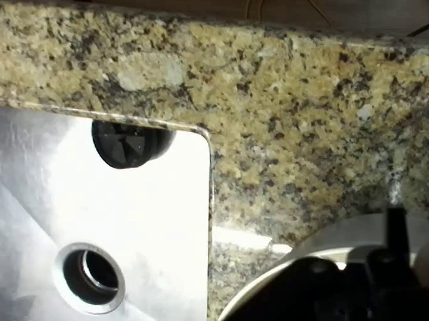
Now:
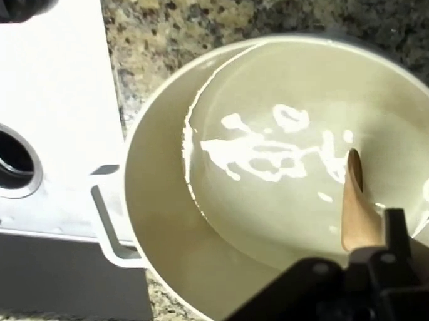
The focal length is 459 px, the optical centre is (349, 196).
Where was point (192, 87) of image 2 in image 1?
hidden
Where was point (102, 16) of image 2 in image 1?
[208, 186]
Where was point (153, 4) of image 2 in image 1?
[254, 180]
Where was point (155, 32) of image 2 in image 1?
[252, 203]
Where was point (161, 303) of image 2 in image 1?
out of view
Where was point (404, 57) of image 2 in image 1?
out of view
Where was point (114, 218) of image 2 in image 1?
out of view
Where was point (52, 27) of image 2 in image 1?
[159, 171]
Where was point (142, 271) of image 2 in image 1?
out of view
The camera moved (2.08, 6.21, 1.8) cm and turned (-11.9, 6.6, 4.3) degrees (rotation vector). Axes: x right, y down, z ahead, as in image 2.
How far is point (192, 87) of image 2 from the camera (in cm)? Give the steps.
Same point in image 1: hidden, so can't triangulate
Depth by eye ≈ 31.6 cm
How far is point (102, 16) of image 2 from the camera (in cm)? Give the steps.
Same point in image 1: (208, 186)
Lens distortion: small
Without the rotation = (208, 186) rotated by (11.9, -6.6, -4.3) degrees = (139, 100)
Parallax in y = 100 - 16 = 84 px
Pixels from centre = 100 - 196 = -96 px
Depth = (focal length × move down - pixels from centre × move ahead) / parallax = (459 × 6.21 - (-96) × 1.8) / 84 = (2850.39 - (-172.8)) / 84 = 3023.19 / 84 = 36.0 cm
